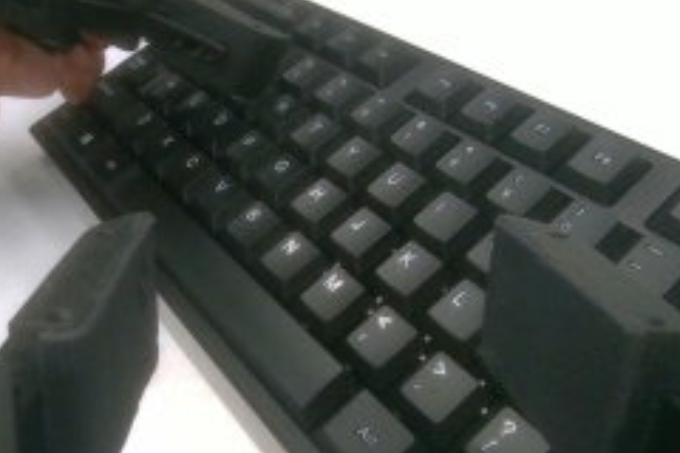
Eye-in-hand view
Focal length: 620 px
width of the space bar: 18mm
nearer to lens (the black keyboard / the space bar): the space bar
